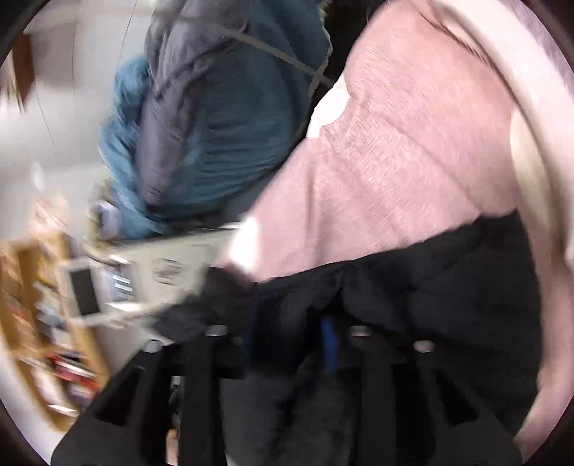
depth from camera for the beige box @ <172, 265>
I need it in inches. No need to be exact. Reply in plain English.
The beige box @ <172, 265> appears at a camera distance of 42 inches.
I want to know how far the pink cover @ <394, 161> is from the camera. I need it in inches. No need to be exact. Reply in plain English.
From the viewpoint of this photo, the pink cover @ <394, 161> is 5 inches away.
How far off is the point at <378, 201> from whoever took this picture? I need it in inches. No need to be exact. Reply in plain English.
In camera coordinates, the point at <378, 201> has a depth of 5 inches.
What depth would a depth sensor at the camera report for the point at <113, 159>? I need it in inches. No need to be exact. Reply in plain English.
Measured from the camera, the point at <113, 159> is 39 inches away.
Can you estimate how far the beige box @ <172, 265> is from the pink cover @ <394, 161>? I need it in inches. No need to be exact. Reply in plain English.
The real-world distance between the pink cover @ <394, 161> and the beige box @ <172, 265> is approximately 46 inches.
How far does the point at <140, 271> lie from the point of view of this shot? I need it in inches. No need to be exact. Reply in plain English.
The point at <140, 271> sits 37 inches from the camera.
What's the distance to the point at <438, 295> from the camera position? I need it in inches. No need to be exact. Reply in plain English.
The photo places the point at <438, 295> at a depth of 3 inches.
